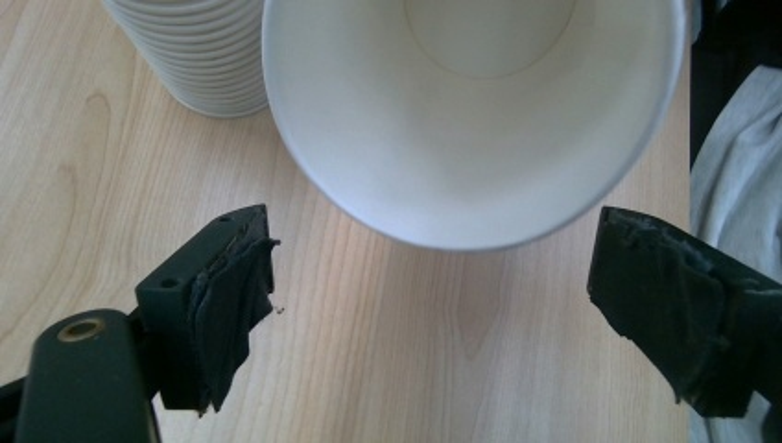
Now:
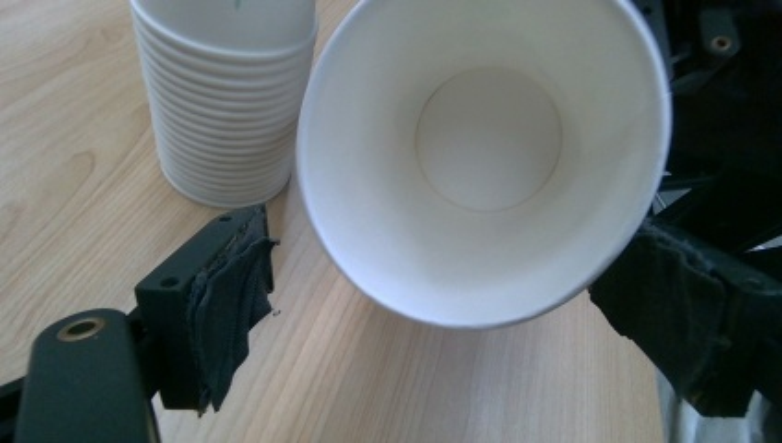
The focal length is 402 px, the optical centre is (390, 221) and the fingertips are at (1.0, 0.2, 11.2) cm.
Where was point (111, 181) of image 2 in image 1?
[131, 118]
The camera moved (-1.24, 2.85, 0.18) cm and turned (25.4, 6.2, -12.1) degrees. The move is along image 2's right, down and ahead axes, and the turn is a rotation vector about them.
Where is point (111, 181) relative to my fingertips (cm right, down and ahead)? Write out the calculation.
Match in image 1: (131, 118)
Lens distortion: small
With the camera's turn undone = (131, 118) rotated by (-25.4, -6.2, 12.1) degrees = (88, 238)
Parallax in y = 238 − 181 = 57 px
Pixels from centre = 238 − 221 = 17 px
Depth = (focal length × move down − pixels from centre × move ahead) ÷ parallax = (402 × 2.85 − 17 × 0.18) ÷ 57 = (1145.7 − 3.06) ÷ 57 = 1142.64 ÷ 57 = 20.0 cm
Right of the camera ≈ -14.1 cm
Down from the camera ≈ -2.0 cm
Offset = (right, down, depth) − fingertips = (-14.1, -2.0, 20.0) − (1.0, 0.2, 11.2) = (-15.1, -2.2, 8.8) cm
Would closing now pinch that exact spot? no
